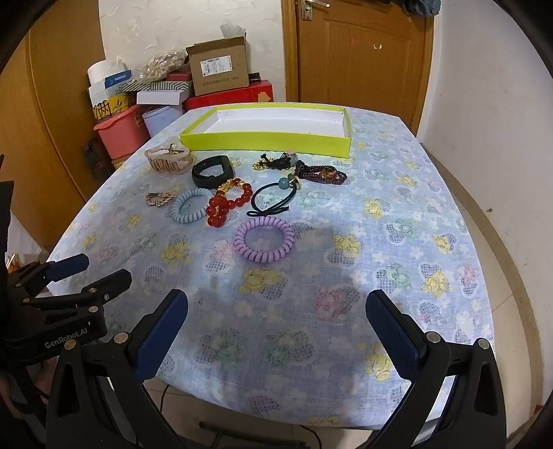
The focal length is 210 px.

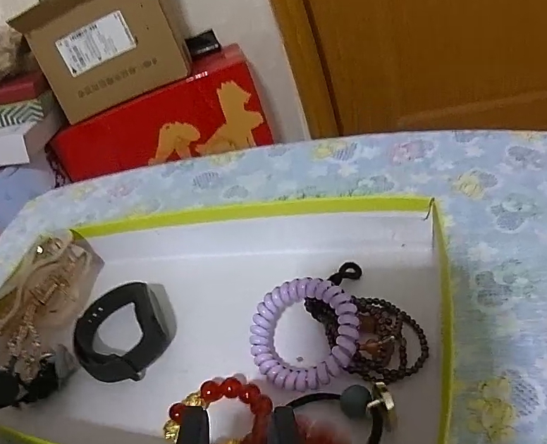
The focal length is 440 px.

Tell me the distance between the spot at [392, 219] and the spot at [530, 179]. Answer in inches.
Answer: 4.7 inches
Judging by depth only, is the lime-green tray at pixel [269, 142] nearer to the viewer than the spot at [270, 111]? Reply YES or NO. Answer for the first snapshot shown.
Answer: YES
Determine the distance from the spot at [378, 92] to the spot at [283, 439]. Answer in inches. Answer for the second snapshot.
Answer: 36.5 inches
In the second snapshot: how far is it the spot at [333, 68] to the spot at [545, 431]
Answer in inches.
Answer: 33.6 inches
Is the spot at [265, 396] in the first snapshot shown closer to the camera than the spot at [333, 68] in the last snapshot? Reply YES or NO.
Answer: YES
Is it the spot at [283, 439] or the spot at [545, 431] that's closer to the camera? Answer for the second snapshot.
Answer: the spot at [283, 439]
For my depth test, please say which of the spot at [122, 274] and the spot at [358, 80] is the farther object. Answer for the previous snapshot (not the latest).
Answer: the spot at [358, 80]
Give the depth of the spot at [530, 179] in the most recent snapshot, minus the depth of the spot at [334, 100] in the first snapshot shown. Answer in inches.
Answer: -27.9 inches
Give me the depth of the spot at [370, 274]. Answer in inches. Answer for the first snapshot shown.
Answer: 6.6 inches
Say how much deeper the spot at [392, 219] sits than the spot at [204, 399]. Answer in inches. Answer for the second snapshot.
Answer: 1.7 inches
